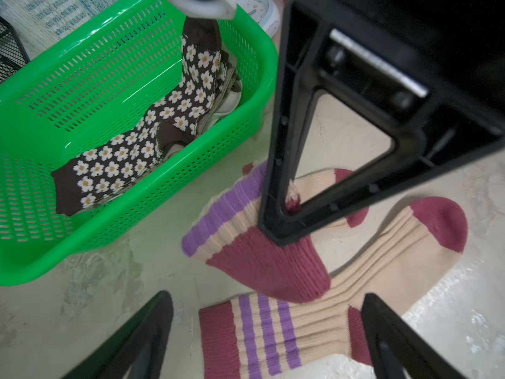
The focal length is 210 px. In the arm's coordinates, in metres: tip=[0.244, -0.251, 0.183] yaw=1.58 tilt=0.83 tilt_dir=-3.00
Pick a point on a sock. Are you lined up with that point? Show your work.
Sock: at (262, 336)
Where the gripper would land if lowered straight down: (293, 282)
Gap right in the picture: about -0.035 m
Gap up in the picture: about -0.053 m
Picture right, in the arm's axes = (cos(yaw), sin(yaw)) = (cos(1.58), sin(1.58)) = (-0.009, 1.000)
Picture up, in the arm's axes = (-sin(yaw), cos(yaw)) = (-1.000, -0.009)
Move = gap right * picture right + gap up * picture up = -0.035 * (-0.009, 1.000) + (-0.053) * (-1.000, -0.009) = (0.053, -0.035) m
New position = tip + move = (0.244, -0.251) + (0.053, -0.035) = (0.297, -0.286) m
Distance to move = sqrt(0.053^2 + (-0.035)^2) = 0.064 m
Lined up (within 0.02 m)? 0.064 >= 0.02, so no
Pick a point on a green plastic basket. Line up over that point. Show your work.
Green plastic basket: at (81, 93)
Where the gripper would land if lowered straight down: (293, 282)
Gap right in the picture: about -0.307 m
Gap up in the picture: about 0.247 m
Picture right, in the arm's axes = (cos(yaw), sin(yaw)) = (cos(1.58), sin(1.58)) = (-0.009, 1.000)
Picture up, in the arm's axes = (-sin(yaw), cos(yaw)) = (-1.000, -0.009)
Move = gap right * picture right + gap up * picture up = -0.307 * (-0.009, 1.000) + 0.247 * (-1.000, -0.009) = (-0.244, -0.309) m
New position = tip + move = (0.244, -0.251) + (-0.244, -0.309) = (0.000, -0.560) m
Distance to move = sqrt((-0.244)^2 + (-0.309)^2) = 0.394 m
Already lined up (within 0.02 m)? 0.394 >= 0.02, so no
